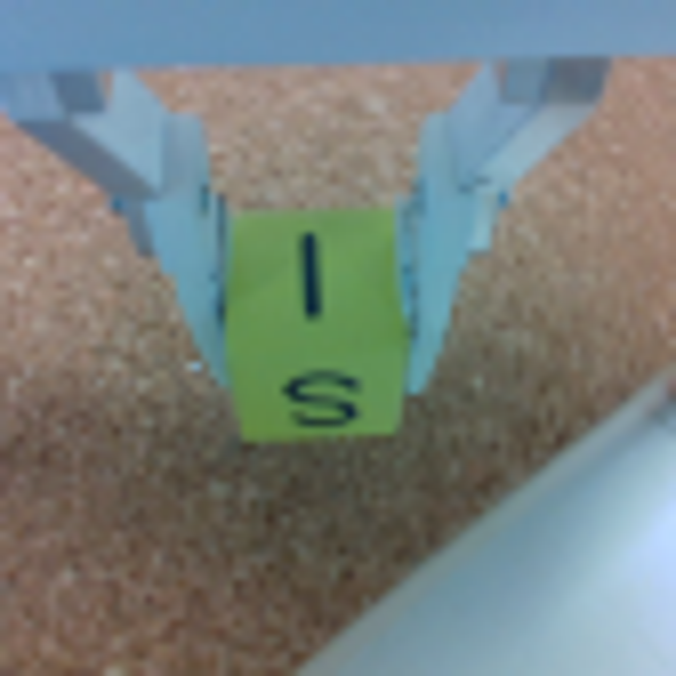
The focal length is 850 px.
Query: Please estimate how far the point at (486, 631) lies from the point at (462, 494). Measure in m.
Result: A straight line from the point at (486, 631) to the point at (462, 494) would be 0.033 meters long.
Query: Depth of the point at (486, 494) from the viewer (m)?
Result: The point at (486, 494) has a depth from the camera of 0.217 meters.
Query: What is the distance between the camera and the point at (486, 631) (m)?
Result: In this image, the depth of the point at (486, 631) is roughly 0.206 meters.
